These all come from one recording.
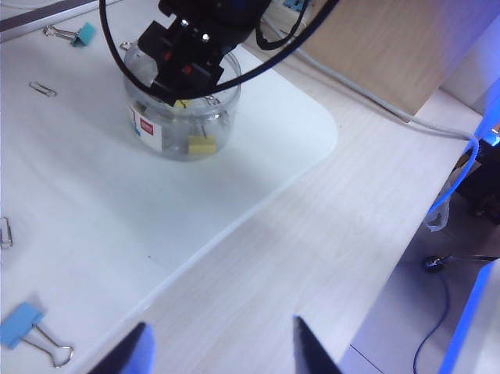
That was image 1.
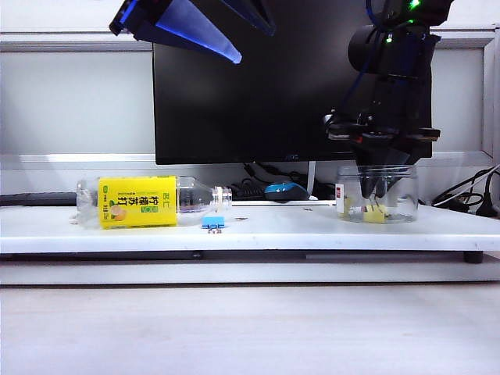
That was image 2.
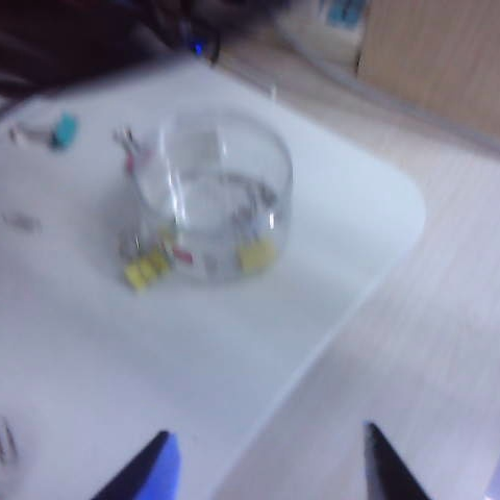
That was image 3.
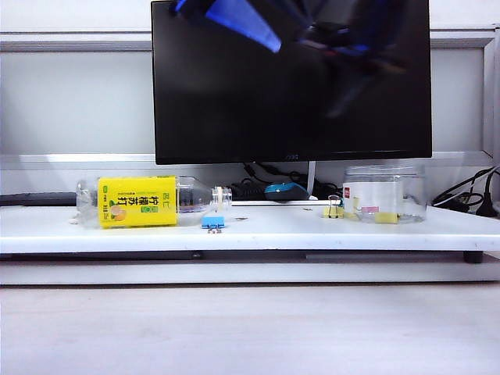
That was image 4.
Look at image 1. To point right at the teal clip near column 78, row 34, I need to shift 0.179 meters to the left and 0.040 meters up.
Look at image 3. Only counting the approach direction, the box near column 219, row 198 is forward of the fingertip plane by 0.270 meters.
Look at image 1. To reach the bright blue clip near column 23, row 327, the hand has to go left.
